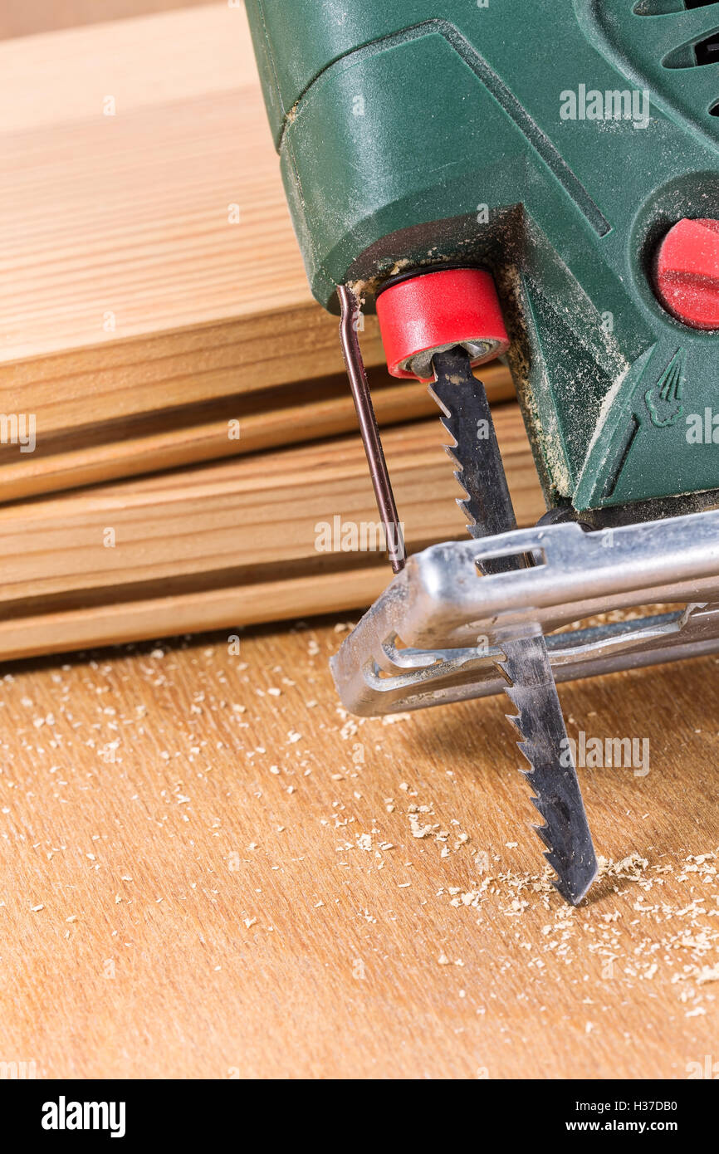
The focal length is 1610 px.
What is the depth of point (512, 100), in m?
0.216
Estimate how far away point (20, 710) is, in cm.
28.7
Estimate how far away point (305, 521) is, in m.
0.292
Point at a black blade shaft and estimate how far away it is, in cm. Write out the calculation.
Pixel: (517, 648)
Opposite edges: (452, 349), (577, 898)
Apparent span = sqrt((577 - 452)^2 + (898 - 349)^2) = 563 px
Physical span: about 8.0 cm
Distance from the camera = focal length * physical span / apparent span = 1610 * 8.0 / 563 = 22.9 cm
